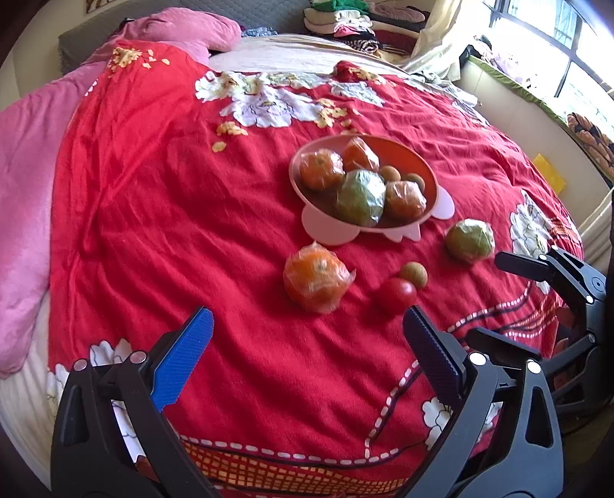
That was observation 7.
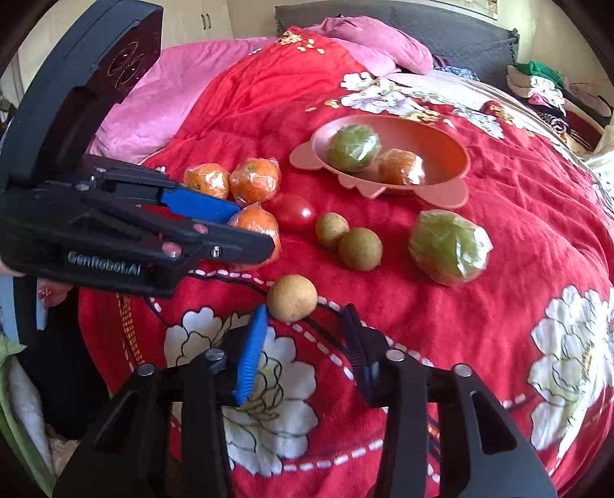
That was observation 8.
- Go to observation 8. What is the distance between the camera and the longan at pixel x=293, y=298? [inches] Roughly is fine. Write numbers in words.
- Five inches
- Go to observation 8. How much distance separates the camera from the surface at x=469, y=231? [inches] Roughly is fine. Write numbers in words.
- Four inches
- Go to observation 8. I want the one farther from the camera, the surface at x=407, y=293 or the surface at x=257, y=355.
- The surface at x=407, y=293
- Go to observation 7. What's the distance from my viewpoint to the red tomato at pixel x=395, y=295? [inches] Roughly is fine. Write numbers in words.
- Six inches
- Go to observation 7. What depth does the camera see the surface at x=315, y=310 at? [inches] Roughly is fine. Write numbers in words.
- Six inches
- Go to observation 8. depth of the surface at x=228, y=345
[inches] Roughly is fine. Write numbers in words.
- Three inches
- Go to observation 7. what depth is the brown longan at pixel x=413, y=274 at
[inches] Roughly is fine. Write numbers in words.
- Seven inches
